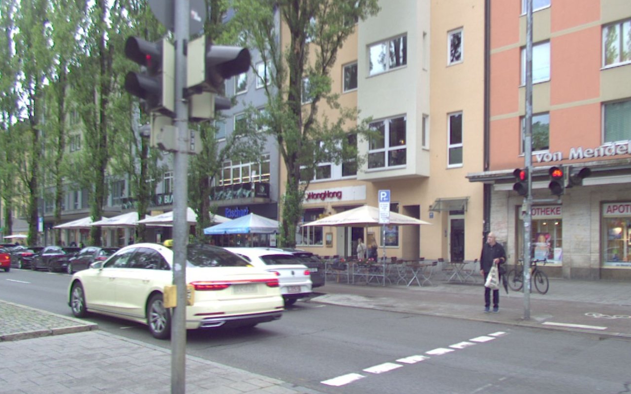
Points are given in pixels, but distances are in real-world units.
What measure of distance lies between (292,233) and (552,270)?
11.0 metres

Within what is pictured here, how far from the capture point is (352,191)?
88.2ft

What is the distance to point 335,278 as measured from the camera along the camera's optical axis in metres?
11.4

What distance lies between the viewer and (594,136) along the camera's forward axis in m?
18.2

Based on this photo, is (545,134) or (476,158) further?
(476,158)

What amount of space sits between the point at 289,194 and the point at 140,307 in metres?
14.4

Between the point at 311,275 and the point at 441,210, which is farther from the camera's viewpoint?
the point at 441,210

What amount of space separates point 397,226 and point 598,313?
1154cm

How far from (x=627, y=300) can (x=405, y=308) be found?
6076 mm

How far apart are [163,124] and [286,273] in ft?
11.4

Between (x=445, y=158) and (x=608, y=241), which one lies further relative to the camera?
(x=445, y=158)

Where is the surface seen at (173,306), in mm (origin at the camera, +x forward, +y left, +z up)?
(7359, 2105, -1585)

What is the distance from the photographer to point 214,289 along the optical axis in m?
6.75

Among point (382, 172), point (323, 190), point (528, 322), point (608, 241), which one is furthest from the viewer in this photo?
point (323, 190)

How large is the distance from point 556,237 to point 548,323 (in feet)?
39.5

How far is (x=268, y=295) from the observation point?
22.4ft

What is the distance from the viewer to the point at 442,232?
2279 centimetres

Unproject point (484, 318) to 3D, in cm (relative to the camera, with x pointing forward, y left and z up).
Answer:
(1037, -369, -257)

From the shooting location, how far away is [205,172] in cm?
2640

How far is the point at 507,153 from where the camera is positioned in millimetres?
20640

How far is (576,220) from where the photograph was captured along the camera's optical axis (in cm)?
1844

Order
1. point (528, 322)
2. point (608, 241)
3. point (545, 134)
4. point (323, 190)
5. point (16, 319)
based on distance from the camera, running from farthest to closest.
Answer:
point (323, 190) > point (545, 134) > point (608, 241) > point (528, 322) > point (16, 319)

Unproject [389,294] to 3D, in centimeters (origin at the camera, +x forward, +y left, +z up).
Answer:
(1498, -231, -295)
